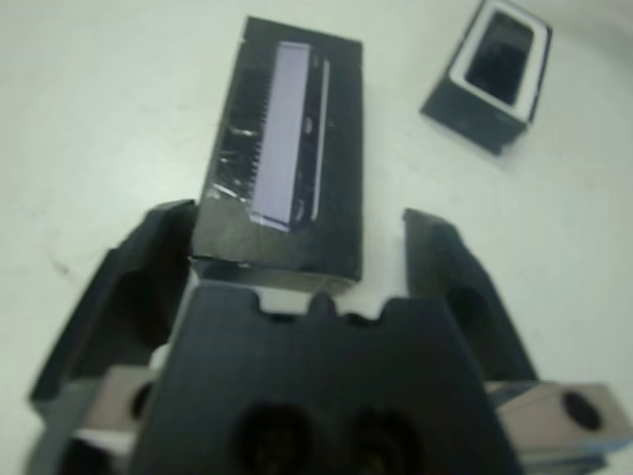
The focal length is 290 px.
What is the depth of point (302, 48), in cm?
12.4
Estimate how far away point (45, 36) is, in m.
0.138
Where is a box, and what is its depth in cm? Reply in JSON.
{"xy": [280, 223], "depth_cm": 9.2}
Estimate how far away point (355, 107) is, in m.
0.118
